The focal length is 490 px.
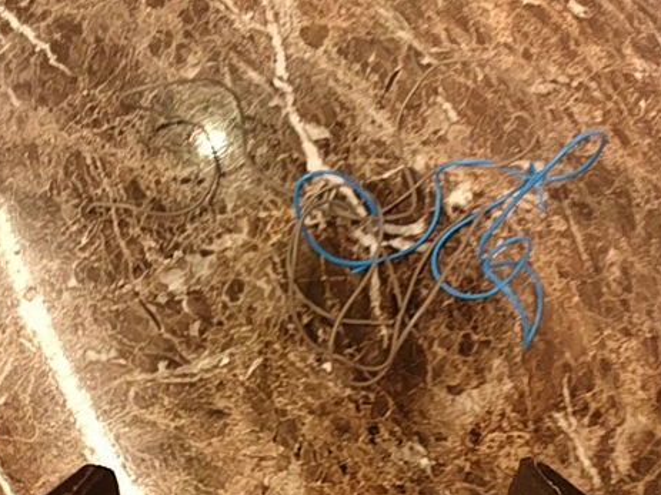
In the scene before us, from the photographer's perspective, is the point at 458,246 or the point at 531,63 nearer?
the point at 458,246

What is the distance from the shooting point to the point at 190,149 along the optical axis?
22.6 cm

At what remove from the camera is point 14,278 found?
207 millimetres

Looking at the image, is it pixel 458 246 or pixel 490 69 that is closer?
pixel 458 246

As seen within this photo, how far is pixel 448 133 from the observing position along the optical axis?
234 millimetres

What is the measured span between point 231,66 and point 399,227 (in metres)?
0.119

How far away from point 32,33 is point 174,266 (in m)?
0.183

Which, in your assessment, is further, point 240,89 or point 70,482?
point 240,89

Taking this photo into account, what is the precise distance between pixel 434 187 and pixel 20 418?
0.228 meters

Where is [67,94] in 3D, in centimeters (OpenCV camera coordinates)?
(-14.3, -8.4, 23.2)

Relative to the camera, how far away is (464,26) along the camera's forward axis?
0.824ft

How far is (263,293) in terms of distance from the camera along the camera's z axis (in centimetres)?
21.1

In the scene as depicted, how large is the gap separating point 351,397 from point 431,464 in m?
0.047

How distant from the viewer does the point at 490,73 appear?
0.244 meters

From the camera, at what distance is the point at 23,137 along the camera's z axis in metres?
0.225

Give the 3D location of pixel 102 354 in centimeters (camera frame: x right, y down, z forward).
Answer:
(-10.3, 4.8, 20.1)

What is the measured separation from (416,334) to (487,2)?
0.649ft

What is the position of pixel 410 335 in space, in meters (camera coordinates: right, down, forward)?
(0.035, 0.038, 0.209)

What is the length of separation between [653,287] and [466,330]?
0.111 meters

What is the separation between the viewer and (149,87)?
0.234m

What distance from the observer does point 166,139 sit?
0.227 m

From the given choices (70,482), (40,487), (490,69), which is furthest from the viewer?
(490,69)

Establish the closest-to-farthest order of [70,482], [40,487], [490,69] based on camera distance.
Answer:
[70,482], [40,487], [490,69]
